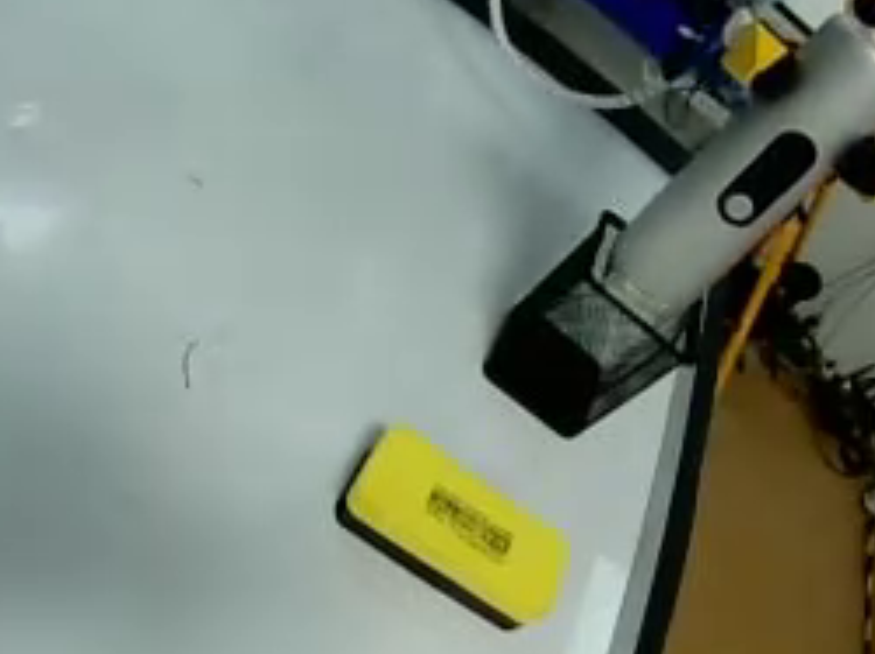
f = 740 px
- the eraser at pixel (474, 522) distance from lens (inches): 13
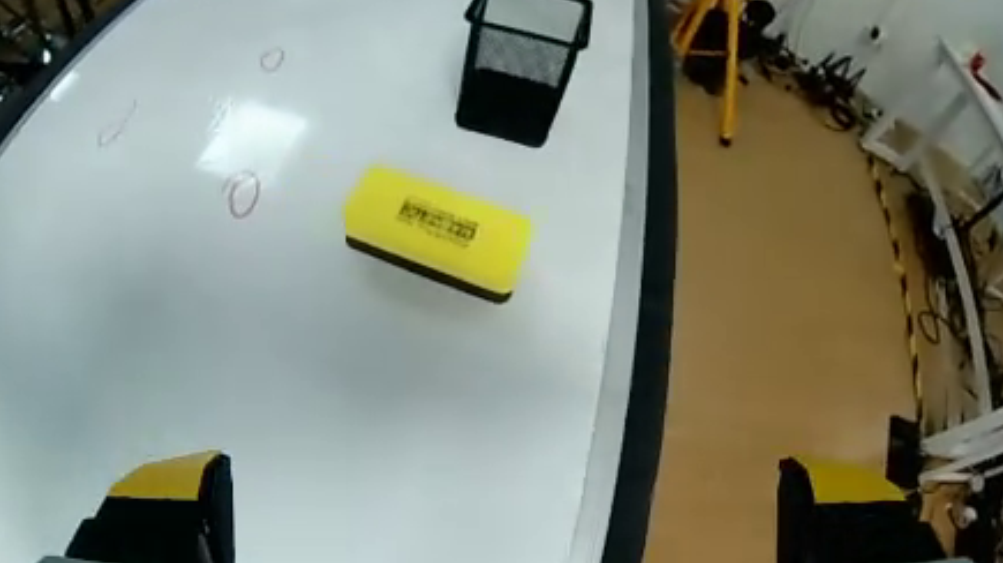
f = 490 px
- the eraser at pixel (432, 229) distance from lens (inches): 11
